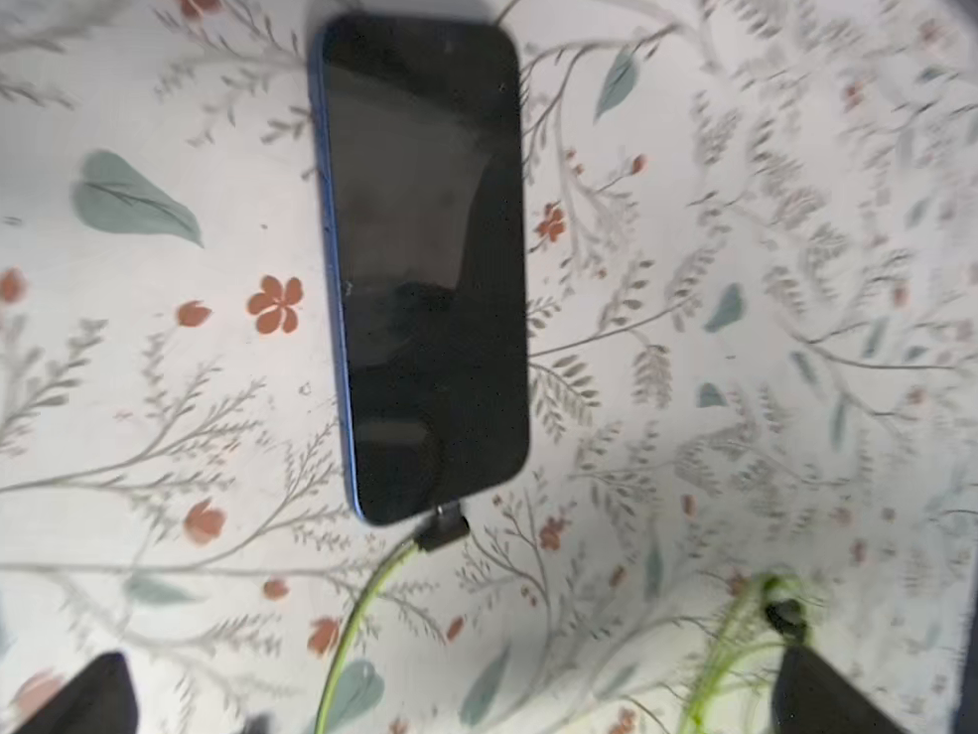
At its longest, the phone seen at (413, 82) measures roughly 14.4 cm.
